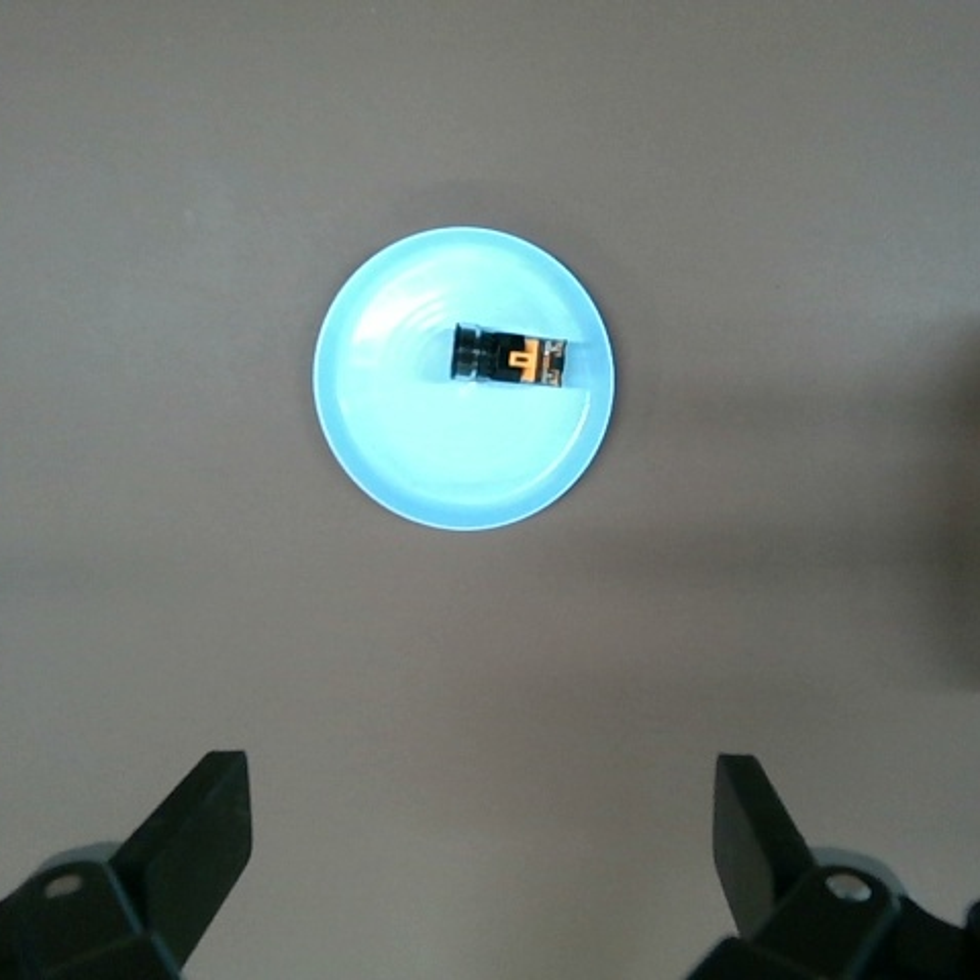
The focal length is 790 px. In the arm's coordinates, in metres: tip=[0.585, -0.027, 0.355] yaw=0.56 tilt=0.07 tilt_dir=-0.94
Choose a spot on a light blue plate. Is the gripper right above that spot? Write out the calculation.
Light blue plate: at (454, 454)
Spot straight below the gripper: (513, 513)
Gap right in the picture: about -0.037 m
Gap up in the picture: about 0.037 m
Picture right, in the arm's axes = (cos(yaw), sin(yaw)) = (cos(0.56), sin(0.56)) = (0.847, 0.531)
Picture up, in the arm's axes = (-sin(yaw), cos(yaw)) = (-0.531, 0.847)
Move = gap right * picture right + gap up * picture up = -0.037 * (0.847, 0.531) + 0.037 * (-0.531, 0.847) = (-0.051, 0.012) m
Target = tip + move = (0.585, -0.027) + (-0.051, 0.012) = (0.534, -0.015) m
Distance to move = sqrt((-0.051)^2 + 0.012^2) = 0.052 m
Lined up (within 0.02 m)? 0.052 >= 0.02, so no
